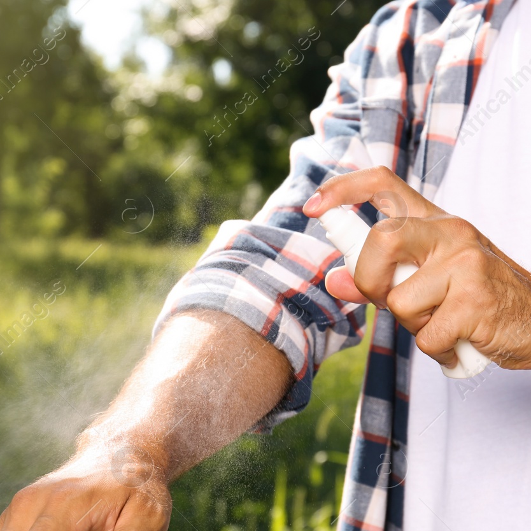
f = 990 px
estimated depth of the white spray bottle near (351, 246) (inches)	24.9
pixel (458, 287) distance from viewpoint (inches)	23.4
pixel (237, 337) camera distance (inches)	29.9
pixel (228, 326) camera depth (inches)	29.8
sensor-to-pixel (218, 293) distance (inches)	30.2
